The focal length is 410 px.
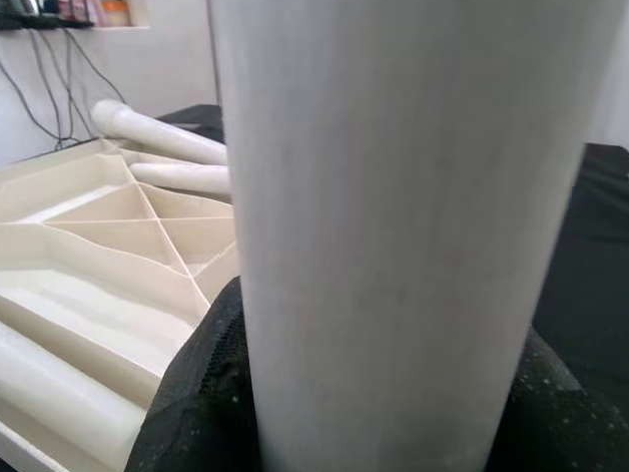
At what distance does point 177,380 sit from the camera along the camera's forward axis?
62mm

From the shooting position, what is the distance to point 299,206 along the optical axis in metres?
0.052

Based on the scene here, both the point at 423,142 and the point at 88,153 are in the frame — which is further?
the point at 88,153

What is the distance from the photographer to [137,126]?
0.412m

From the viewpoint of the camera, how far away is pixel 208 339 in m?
0.067

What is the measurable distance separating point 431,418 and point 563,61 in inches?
1.84

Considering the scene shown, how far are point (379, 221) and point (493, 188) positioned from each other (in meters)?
0.014

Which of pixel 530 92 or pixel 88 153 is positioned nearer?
pixel 530 92

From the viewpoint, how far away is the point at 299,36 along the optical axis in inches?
1.70

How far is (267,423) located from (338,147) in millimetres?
40

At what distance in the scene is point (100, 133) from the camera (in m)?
0.438

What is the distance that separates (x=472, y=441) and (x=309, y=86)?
5.3 cm

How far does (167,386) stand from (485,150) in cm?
5.5

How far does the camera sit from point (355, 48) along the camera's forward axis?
0.138 feet

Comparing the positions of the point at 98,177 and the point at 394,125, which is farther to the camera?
the point at 98,177

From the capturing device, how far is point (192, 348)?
67 mm

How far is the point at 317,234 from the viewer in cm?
5.2

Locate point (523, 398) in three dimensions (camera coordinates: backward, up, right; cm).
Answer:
(-5.9, -2.4, 3.1)

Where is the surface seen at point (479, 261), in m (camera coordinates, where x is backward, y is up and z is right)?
(-0.051, -0.003, 0.021)

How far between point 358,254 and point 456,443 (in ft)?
0.100

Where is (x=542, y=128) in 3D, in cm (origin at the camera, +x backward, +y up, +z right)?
(-4.6, 1.2, 2.6)
